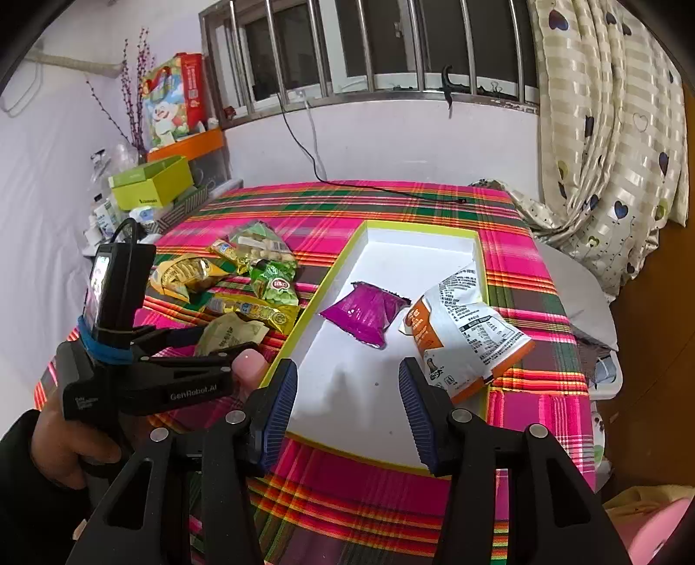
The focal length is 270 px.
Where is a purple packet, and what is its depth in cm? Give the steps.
Location: (368, 310)
Edges: (350, 333), (378, 287)
Span in pixels = √((378 − 350)² + (333 − 287)²) = 54 px
Physical span ≈ 4.9 cm
Distance from the camera = focal length × physical span ÷ span in pixels = 270 × 4.9 ÷ 54 = 24.5 cm
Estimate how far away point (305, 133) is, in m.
0.707
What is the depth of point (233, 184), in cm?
84.6
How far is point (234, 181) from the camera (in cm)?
86.0
